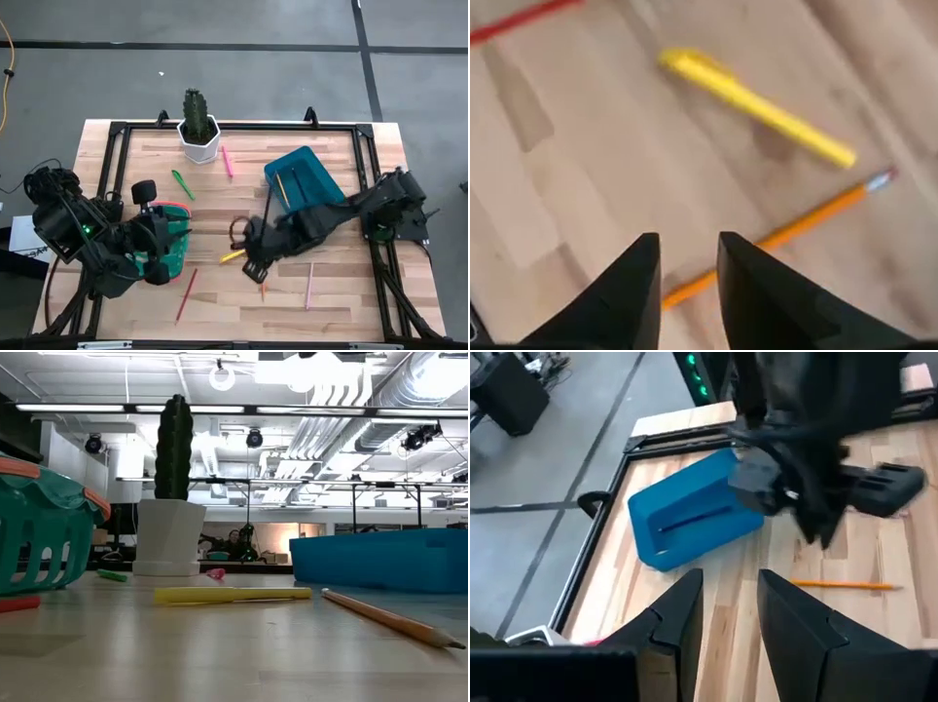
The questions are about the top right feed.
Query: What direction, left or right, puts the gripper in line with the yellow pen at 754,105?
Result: Right
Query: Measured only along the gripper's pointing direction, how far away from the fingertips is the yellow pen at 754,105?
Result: ~179mm
